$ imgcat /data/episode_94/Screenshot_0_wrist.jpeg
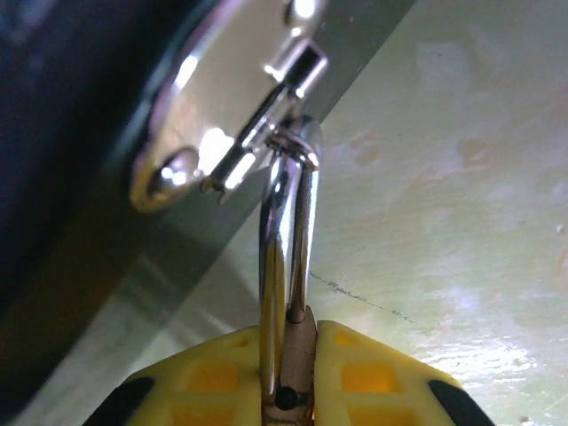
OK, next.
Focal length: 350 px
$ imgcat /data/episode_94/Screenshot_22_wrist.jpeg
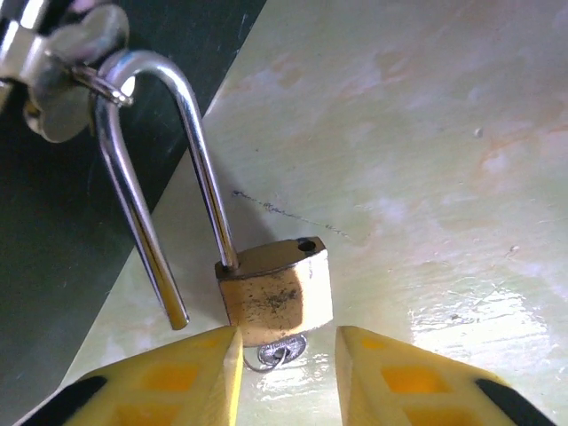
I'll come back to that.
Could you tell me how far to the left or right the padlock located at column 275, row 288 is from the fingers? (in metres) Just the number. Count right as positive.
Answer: -0.003
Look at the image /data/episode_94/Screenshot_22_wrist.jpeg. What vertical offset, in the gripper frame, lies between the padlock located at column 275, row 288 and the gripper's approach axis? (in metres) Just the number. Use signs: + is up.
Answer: 0.011
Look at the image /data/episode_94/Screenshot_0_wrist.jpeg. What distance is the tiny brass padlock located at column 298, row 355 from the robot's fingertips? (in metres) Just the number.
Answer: 0.019
